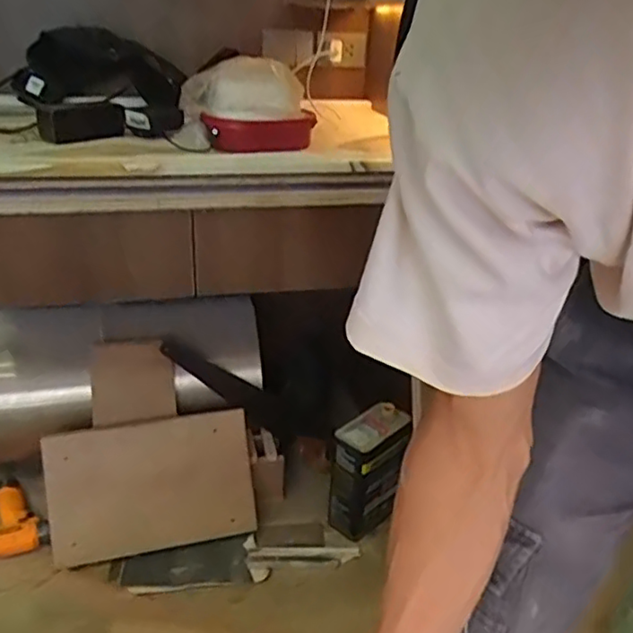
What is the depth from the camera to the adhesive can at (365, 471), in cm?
135.4
